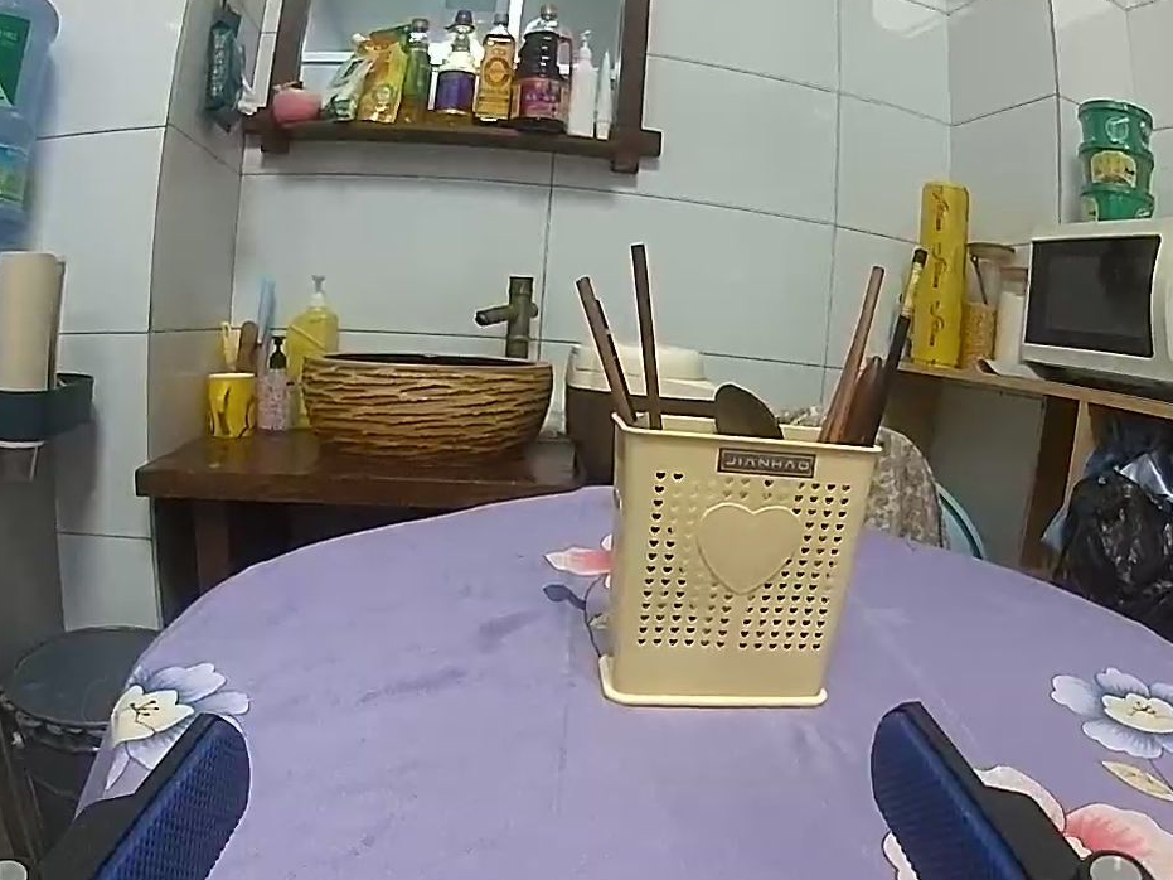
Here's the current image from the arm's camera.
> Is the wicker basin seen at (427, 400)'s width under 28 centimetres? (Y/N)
Y
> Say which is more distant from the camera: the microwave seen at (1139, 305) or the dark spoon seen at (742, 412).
The microwave
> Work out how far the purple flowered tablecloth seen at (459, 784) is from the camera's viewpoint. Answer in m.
0.333 metres
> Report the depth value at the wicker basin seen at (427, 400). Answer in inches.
39.8 inches
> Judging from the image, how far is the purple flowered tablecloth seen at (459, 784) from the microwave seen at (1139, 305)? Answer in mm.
1130 millimetres
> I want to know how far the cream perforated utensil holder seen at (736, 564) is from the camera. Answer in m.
0.405 metres
